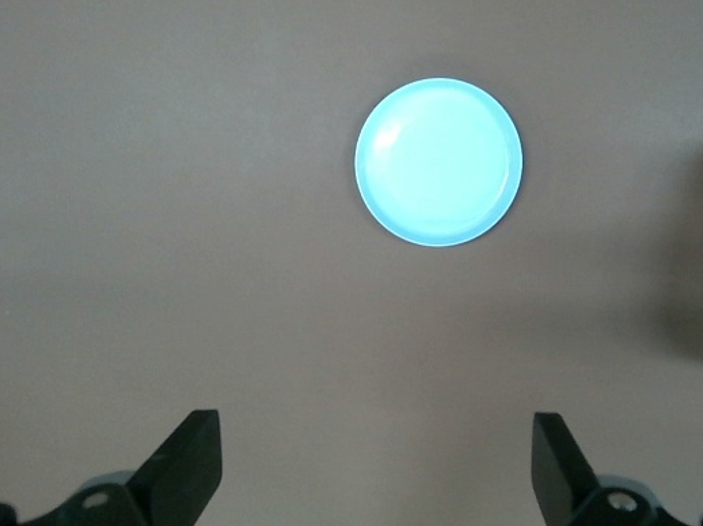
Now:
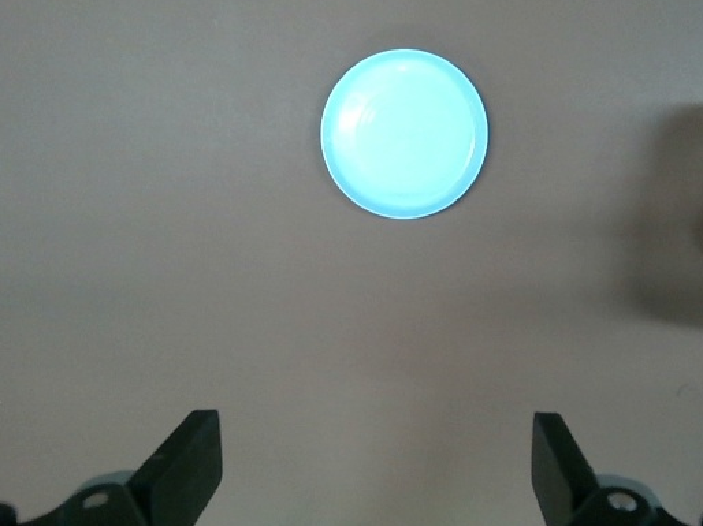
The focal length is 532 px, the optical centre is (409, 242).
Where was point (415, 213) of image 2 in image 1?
[445, 241]
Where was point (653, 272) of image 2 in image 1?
[685, 309]
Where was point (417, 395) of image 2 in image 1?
[440, 424]
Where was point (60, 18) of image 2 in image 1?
[108, 39]
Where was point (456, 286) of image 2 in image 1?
[483, 315]
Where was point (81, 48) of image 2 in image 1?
[126, 68]
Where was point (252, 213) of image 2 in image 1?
[283, 234]
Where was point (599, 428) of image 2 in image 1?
[625, 467]
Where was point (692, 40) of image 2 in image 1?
out of view
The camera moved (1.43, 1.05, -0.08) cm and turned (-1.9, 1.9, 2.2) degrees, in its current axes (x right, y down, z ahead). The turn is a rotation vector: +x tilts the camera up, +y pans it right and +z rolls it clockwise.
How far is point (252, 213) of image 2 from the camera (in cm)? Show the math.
Match in image 1: (283, 234)
Lens distortion: small
With the camera's turn undone = (283, 234) rotated by (1.9, -1.9, -2.2) degrees = (264, 221)
Shift in x = 264 - 252 = 12 px
Pixels from centre = 264 - 409 = -145 px
Depth = (focal length * move right - pixels from centre * move ahead) / shift = (532 * 1.43 - (-145) * (-0.08)) / 12 = (760.76 - 11.6) / 12 = 749.16 / 12 = 62.4 cm
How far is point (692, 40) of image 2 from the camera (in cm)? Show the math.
Match in image 1: out of view, so can't triangulate
Depth by eye ~ 58.1 cm
